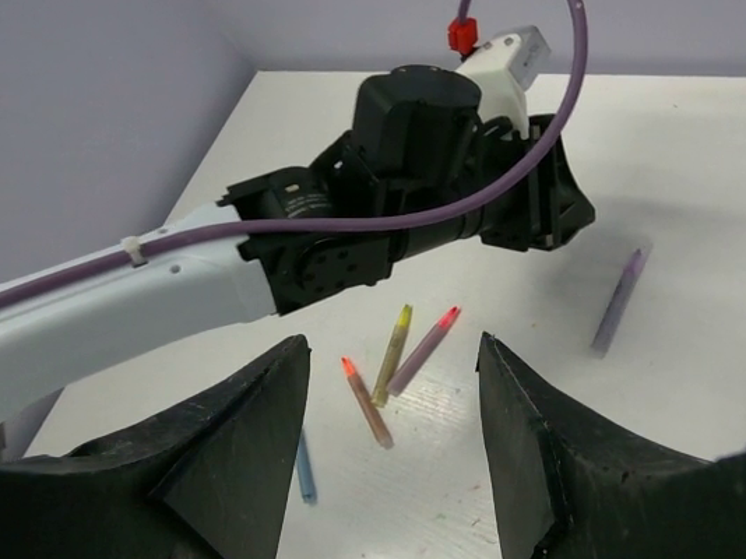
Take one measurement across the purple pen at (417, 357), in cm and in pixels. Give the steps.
Physical size ≈ 10.8 cm
Edge pixels: (389, 394), (457, 306)
Size in pixels = √((457 − 389)² + (394 − 306)²) = 111 px
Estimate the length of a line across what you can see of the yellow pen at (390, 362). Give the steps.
Physical size ≈ 10.7 cm
Edge pixels: (376, 406), (409, 305)
Size in pixels = √((409 − 376)² + (406 − 305)²) = 106 px
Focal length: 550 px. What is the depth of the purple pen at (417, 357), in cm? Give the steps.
Distance = focal length × physical size ÷ size in pixels = 550 × 10.8 ÷ 111 = 53.5 cm
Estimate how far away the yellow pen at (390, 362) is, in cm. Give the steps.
Distance = focal length × physical size ÷ size in pixels = 550 × 10.7 ÷ 106 = 55.5 cm
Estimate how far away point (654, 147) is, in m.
0.53
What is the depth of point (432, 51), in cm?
70.2
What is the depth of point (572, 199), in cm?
44.0
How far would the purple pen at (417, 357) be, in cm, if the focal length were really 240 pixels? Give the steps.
Distance = focal length × physical size ÷ size in pixels = 240 × 10.8 ÷ 111 = 23.4 cm
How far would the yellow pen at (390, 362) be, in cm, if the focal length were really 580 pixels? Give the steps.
Distance = focal length × physical size ÷ size in pixels = 580 × 10.7 ÷ 106 = 58.5 cm
